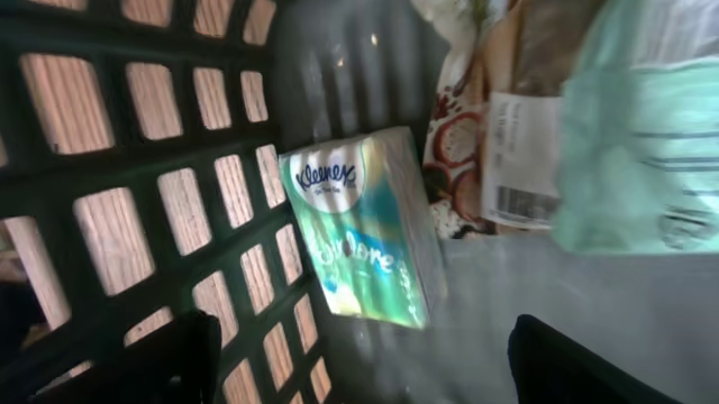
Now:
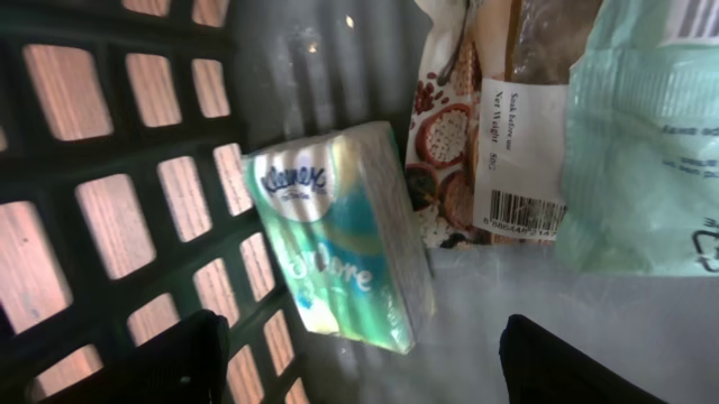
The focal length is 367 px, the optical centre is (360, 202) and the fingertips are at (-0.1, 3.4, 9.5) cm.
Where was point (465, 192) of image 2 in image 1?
[474, 188]
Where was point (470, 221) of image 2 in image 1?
[478, 214]
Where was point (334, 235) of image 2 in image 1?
[361, 224]
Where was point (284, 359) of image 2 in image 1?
[309, 340]
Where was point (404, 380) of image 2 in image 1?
[417, 362]
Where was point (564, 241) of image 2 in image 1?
[559, 228]
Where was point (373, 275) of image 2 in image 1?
[395, 258]
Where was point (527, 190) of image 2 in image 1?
[528, 185]
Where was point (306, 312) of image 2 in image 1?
[331, 295]
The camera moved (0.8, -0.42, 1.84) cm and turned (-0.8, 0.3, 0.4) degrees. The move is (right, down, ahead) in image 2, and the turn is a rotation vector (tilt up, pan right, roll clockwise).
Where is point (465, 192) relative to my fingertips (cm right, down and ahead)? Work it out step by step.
Match in image 1: (474, 188)
Lens distortion: small
Without the rotation = (474, 188) rotated by (0.8, -0.3, -0.4) degrees = (472, 182)
Disparity in y = 182 − 192 = -10 px
Pixels from centre = 182 − 202 = -20 px
Depth = (focal length × move down − pixels from centre × move ahead) ÷ disparity = (367 × (-0.42) − (-20) × 1.84) ÷ (-10) = (-154.14 − (-36.8)) ÷ (-10) = -117.34 ÷ (-10) = 11.7 cm
Right of the camera = (x − centre x) × depth ÷ focal length = (465 − 360) × 11.7 ÷ 367 = 3.3 cm
Down from the camera = (y − centre y) × depth ÷ focal length = (192 − 202) × 11.7 ÷ 367 = -0.3 cm
From the fingertips = (right, down, depth) − fingertips = (3.3, -0.3, 11.7) − (-0.1, 3.4, 9.5) = (3.4, -3.7, 2.2) cm
Would the fingertips close on that exact spot? no
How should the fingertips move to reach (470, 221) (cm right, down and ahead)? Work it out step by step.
Match in image 1: (478, 214)
Lens distortion: small
Without the rotation = (478, 214) rotated by (0.8, -0.3, -0.4) degrees = (476, 208)
Disparity in y = 208 − 221 = -13 px
Pixels from centre = 208 − 202 = 6 px
Depth = (focal length × move down − pixels from centre × move ahead) ÷ disparity = (367 × (-0.42) − 6 × 1.84) ÷ (-13) = (-154.14 − 11.04) ÷ (-13) = -165.18 ÷ (-13) = 12.7 cm
Right of the camera = (x − centre x) × depth ÷ focal length = (470 − 360) × 12.7 ÷ 367 = 3.8 cm
Down from the camera = (y − centre y) × depth ÷ focal length = (221 − 202) × 12.7 ÷ 367 = 0.7 cm
From the fingertips = (right, down, depth) − fingertips = (3.8, 0.7, 12.7) − (-0.1, 3.4, 9.5) = (3.9, -2.7, 3.2) cm
Would the fingertips close on that exact spot? no
